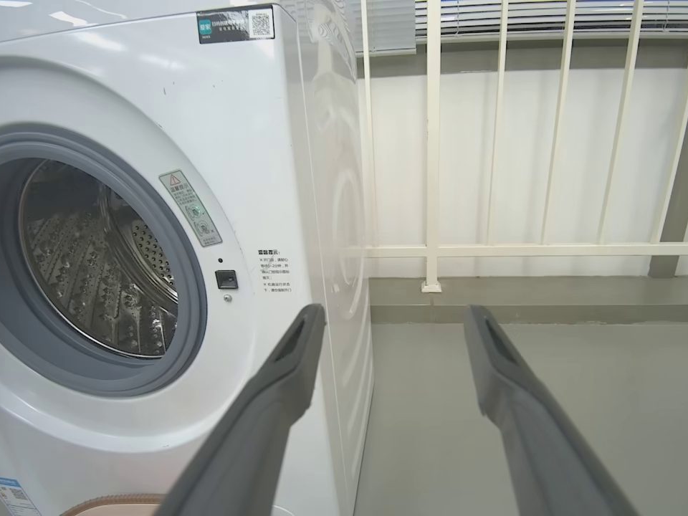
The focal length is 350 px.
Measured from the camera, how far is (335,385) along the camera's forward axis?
0.44 m

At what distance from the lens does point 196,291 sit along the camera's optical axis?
0.40 m

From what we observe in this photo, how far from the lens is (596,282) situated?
114.1 centimetres

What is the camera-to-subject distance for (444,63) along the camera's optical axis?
1.03m

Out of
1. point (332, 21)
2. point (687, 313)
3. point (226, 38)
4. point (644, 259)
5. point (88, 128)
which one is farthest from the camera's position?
point (644, 259)

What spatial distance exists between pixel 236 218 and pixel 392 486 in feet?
1.75

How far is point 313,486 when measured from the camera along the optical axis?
0.44 meters

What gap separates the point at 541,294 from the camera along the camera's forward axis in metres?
1.09

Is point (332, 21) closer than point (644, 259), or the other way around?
point (332, 21)

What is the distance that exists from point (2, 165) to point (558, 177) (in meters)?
1.28

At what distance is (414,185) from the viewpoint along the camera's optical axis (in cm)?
113.9

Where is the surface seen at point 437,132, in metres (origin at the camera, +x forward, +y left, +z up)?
(0.962, -0.262, 0.354)

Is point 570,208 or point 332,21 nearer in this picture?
point 332,21

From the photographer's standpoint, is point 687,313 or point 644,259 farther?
point 644,259

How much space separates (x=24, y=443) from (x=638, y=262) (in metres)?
1.67

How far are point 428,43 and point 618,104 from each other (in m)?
0.64

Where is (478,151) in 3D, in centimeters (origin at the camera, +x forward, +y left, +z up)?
(109.3, -43.2, 34.4)

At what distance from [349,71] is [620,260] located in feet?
3.98

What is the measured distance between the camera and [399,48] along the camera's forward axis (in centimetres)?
101.2

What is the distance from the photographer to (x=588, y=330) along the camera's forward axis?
0.96 meters

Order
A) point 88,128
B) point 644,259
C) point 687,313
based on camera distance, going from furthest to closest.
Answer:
point 644,259 > point 687,313 > point 88,128

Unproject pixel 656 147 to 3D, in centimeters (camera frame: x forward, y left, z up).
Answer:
(103.1, -102.6, 36.4)

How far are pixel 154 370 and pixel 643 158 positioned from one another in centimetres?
143.7
